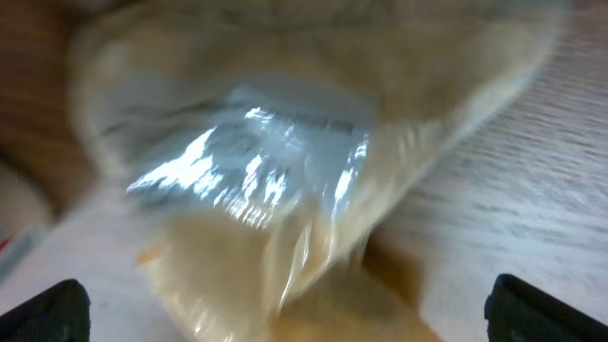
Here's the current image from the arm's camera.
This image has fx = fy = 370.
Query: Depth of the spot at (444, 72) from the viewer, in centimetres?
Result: Approximately 11.9 cm
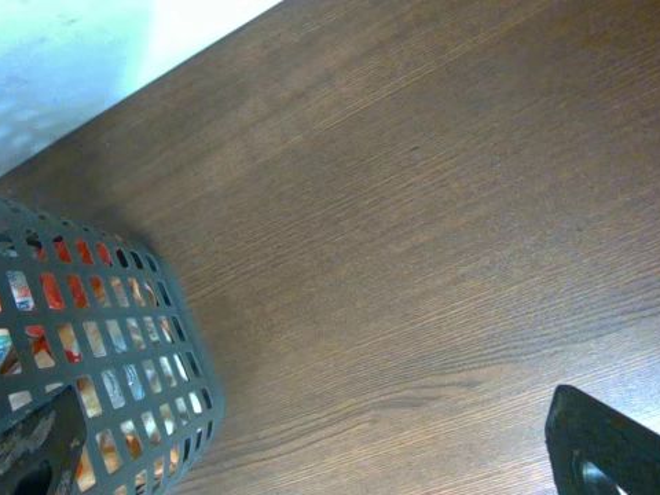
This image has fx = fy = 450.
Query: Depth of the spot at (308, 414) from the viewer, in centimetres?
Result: Approximately 42.7 cm
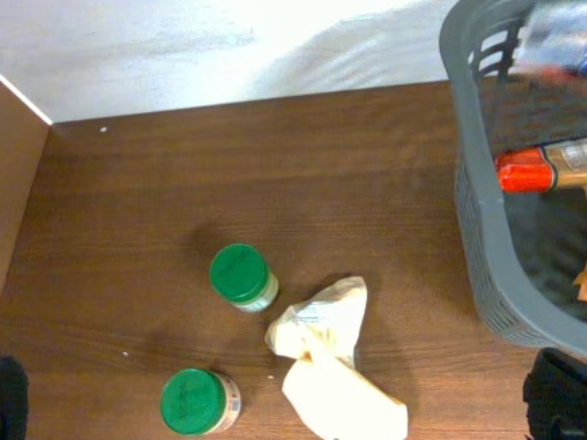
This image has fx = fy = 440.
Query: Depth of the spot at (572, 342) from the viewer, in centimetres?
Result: Approximately 23.8 cm
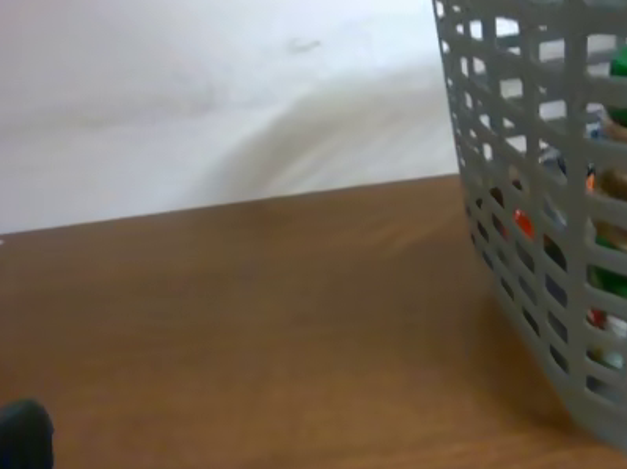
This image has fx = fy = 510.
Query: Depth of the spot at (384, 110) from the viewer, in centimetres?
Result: Approximately 58.1 cm
